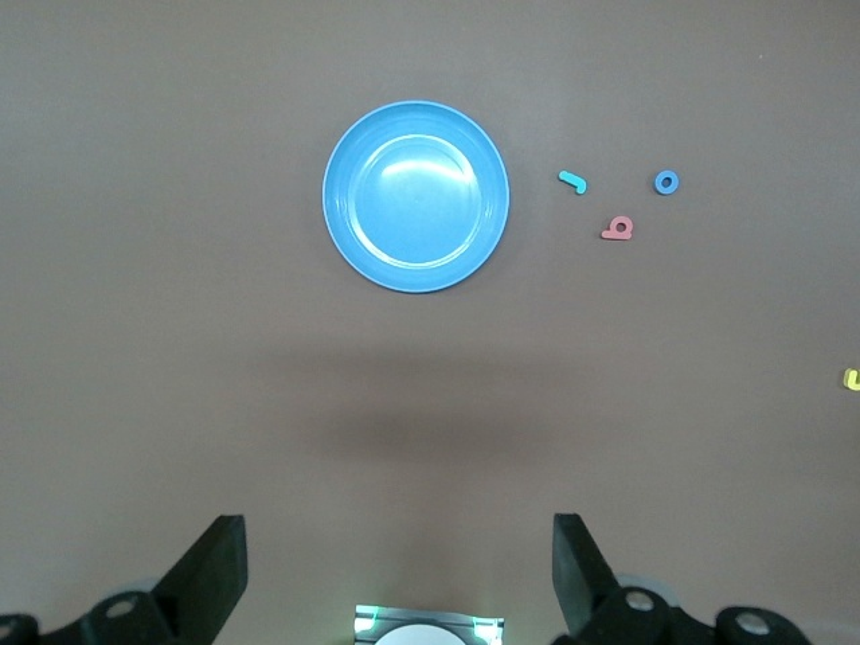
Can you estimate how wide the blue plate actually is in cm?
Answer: around 19.7 cm
